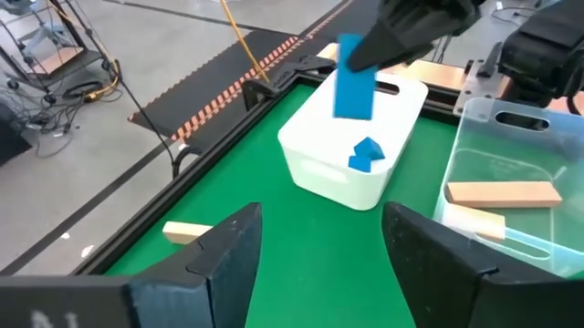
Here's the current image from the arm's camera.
1. Looking at this frame, how far are the fingertips from the white bin @ (333, 169)? Give it in inches.
9 inches, roughly.
2. In the end effector's frame, what displacement reaches the blue bar @ (353, 76)? Give it in inches.
Travel 1 inch right, 2 inches up and 5 inches forward.
